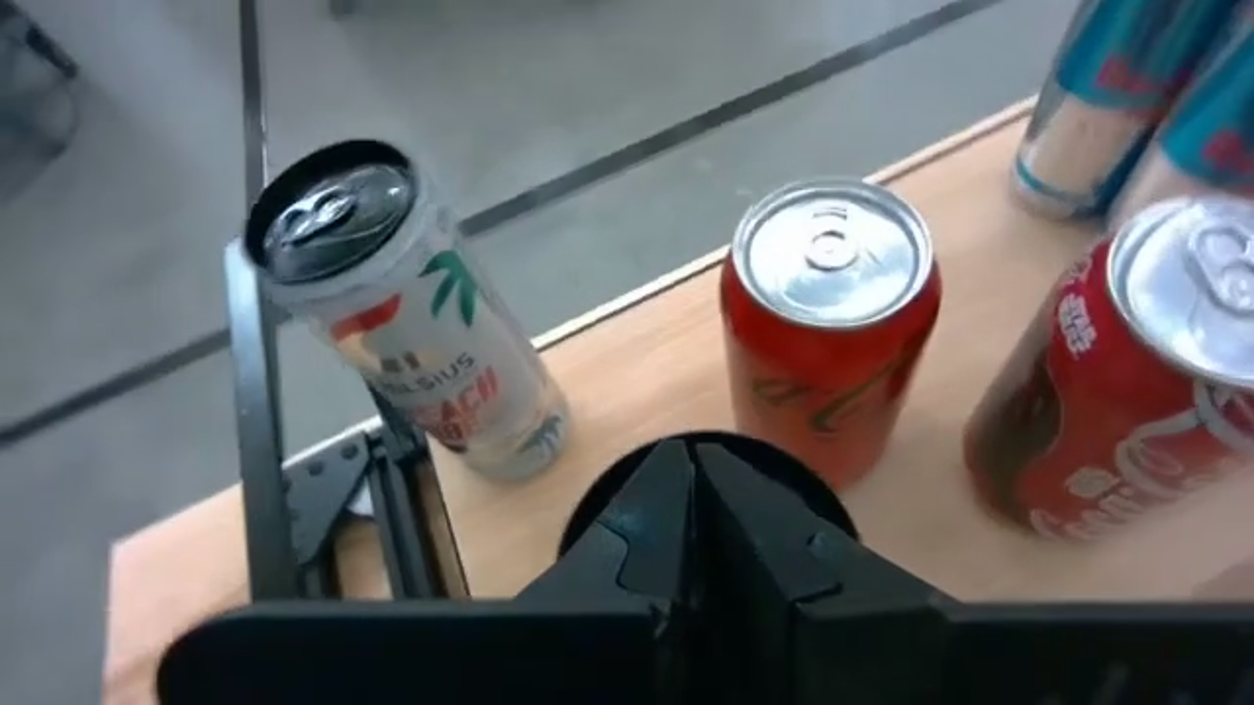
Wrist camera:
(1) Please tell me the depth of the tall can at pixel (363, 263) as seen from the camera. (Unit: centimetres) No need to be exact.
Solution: About 17 centimeters
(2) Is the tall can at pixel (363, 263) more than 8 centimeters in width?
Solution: No
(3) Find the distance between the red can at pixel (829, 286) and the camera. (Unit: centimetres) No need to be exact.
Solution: About 17 centimeters
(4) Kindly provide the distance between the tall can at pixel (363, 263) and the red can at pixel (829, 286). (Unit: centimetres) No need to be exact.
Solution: About 13 centimeters
